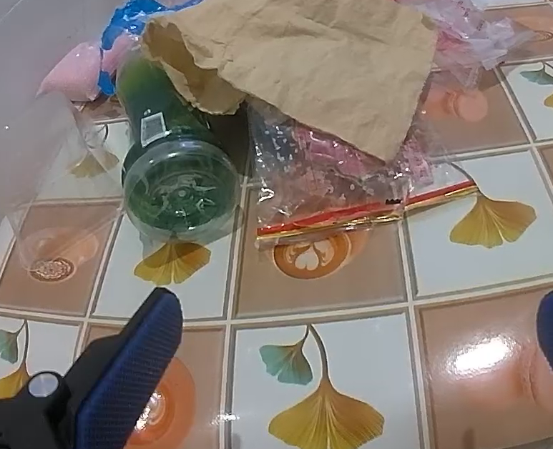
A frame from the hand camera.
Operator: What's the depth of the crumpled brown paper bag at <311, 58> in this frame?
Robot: 10.6 inches.
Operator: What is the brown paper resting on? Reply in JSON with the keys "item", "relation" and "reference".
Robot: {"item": "brown paper", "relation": "on", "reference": "clear plastic bag"}
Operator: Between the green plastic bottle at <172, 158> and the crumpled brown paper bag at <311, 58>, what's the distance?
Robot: 4.4 inches.
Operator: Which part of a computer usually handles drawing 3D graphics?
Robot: The graphics card (GPU)
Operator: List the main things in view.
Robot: green bottle, brown paper, plastic bags, tile-patterned surface, gripper fingers
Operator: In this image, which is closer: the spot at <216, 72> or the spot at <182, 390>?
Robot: The spot at <182, 390>.
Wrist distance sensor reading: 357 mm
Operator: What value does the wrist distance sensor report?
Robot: 357 mm
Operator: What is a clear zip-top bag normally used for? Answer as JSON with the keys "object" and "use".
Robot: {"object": "clear zip-top bag", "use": "storing small items or food"}
